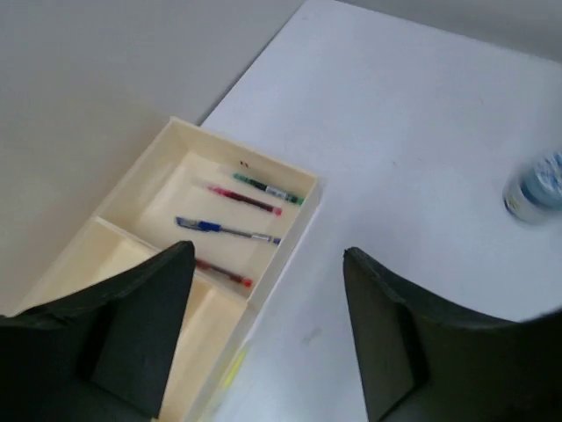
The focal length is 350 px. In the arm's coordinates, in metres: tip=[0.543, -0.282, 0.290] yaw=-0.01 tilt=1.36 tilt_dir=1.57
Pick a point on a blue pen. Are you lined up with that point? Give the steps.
Blue pen: pixel (194, 224)
Where the gripper would land if lowered vertically: (291, 339)
Offset right in the picture ≈ -0.124 m
Offset up in the picture ≈ 0.140 m
Picture right, in the arm's axes = (cos(yaw), sin(yaw)) = (cos(-0.01), sin(-0.01)) = (1.000, -0.010)
Picture up, in the arm's axes = (-sin(yaw), cos(yaw)) = (0.010, 1.000)
Move = offset right × picture right + offset up × picture up = -0.124 × (1.000, -0.010) + 0.140 × (0.010, 1.000) = (-0.123, 0.141) m
Target = tip + move = (0.543, -0.282) + (-0.123, 0.141) = (0.420, -0.141) m
Distance to move = √((-0.123)² + 0.141²) = 0.187 m
Lined up (within 0.02 m)? 0.187 ≥ 0.02, so no
